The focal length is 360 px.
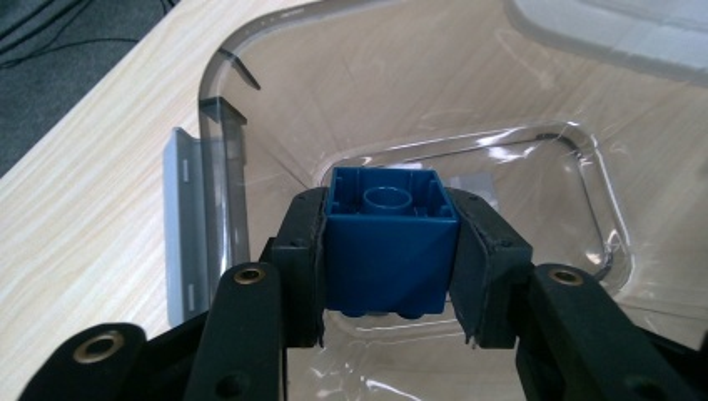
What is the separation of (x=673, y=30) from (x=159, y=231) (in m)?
0.40

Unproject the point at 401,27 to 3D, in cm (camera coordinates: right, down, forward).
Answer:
(3.8, -13.9, 29.0)

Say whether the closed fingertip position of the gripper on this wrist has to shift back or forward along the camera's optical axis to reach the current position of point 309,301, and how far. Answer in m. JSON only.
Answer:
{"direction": "back", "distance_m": 0.036}

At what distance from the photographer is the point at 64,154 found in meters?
0.30

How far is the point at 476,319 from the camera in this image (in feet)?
0.26

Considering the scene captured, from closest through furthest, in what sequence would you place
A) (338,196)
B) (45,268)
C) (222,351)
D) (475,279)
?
(222,351) → (475,279) → (338,196) → (45,268)

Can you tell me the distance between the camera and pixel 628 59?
0.26m

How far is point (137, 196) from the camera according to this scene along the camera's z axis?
0.922 ft

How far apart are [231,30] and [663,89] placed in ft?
1.10

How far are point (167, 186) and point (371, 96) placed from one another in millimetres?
174

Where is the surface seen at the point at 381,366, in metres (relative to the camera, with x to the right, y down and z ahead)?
(0.018, 0.107, 0.233)

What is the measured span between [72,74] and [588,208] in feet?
4.59

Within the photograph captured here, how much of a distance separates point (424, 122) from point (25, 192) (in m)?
0.33

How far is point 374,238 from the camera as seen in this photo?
0.300ft

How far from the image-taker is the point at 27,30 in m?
1.17

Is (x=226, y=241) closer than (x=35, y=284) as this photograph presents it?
Yes

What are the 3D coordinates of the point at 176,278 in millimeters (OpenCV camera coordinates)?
(-68, 30, 139)

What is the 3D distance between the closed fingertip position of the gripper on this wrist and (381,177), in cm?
1.7

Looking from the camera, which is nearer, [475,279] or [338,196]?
[475,279]

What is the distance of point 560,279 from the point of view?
2.77 inches

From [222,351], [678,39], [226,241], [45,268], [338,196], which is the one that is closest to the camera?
[222,351]

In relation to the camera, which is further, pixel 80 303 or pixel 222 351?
pixel 80 303

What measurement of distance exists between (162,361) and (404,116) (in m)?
0.24

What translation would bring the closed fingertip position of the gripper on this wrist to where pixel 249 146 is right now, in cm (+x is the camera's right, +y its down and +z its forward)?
(-5.7, -3.2, 5.1)

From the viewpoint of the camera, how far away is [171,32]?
315mm

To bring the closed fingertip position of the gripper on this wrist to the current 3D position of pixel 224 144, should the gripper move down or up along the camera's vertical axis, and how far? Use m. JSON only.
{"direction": "up", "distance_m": 0.030}

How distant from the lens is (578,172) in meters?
0.25
